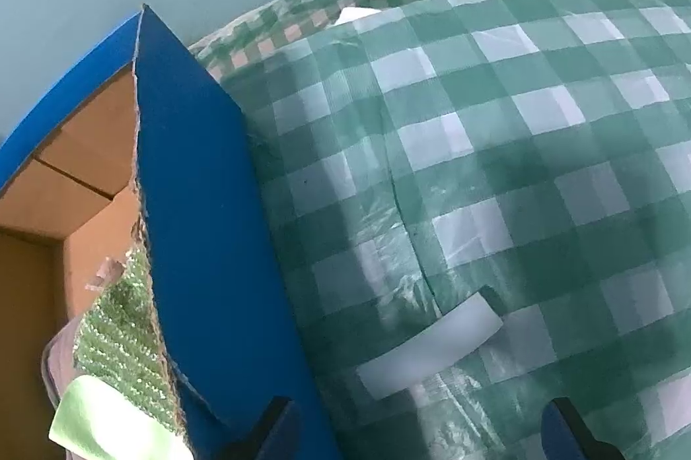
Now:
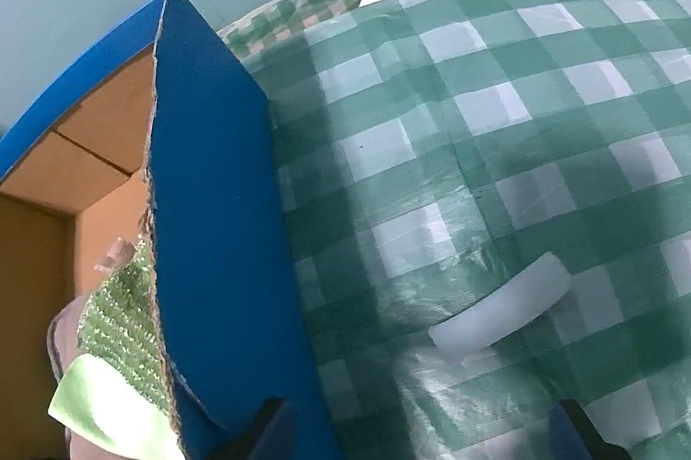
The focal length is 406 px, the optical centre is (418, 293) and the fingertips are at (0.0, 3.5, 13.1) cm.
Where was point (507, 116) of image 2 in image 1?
[449, 149]
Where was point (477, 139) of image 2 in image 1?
[417, 174]
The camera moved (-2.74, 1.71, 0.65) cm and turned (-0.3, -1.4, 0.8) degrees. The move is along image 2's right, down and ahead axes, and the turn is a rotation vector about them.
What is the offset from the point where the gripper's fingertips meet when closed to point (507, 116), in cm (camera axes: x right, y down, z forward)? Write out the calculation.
Match in image 1: (449, 149)
Lens distortion: too large to triangulate
Depth by eye ≈ 20.2 cm
Right of the camera ≈ 4.8 cm
Down from the camera ≈ -9.7 cm
Offset = (right, down, depth) - fingertips = (4.8, -9.7, 20.2) - (0.0, 3.5, 13.1) = (4.8, -13.2, 7.1) cm
Is that point where the fingertips would close? no
